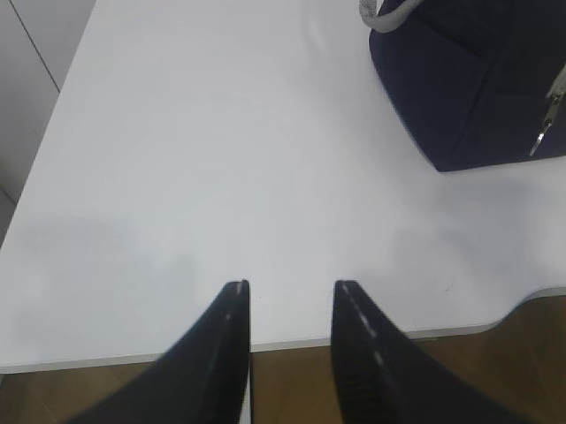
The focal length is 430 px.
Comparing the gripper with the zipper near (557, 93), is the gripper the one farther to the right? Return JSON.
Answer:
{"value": false}
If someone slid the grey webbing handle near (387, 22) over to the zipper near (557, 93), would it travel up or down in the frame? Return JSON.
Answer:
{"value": "down"}
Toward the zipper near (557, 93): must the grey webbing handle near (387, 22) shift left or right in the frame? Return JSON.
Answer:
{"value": "right"}
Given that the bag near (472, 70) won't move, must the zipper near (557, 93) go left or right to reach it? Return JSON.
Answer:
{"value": "left"}
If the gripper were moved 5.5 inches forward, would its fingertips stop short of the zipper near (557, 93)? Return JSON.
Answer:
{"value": true}
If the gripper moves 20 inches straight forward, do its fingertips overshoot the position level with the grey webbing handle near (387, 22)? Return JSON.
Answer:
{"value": true}
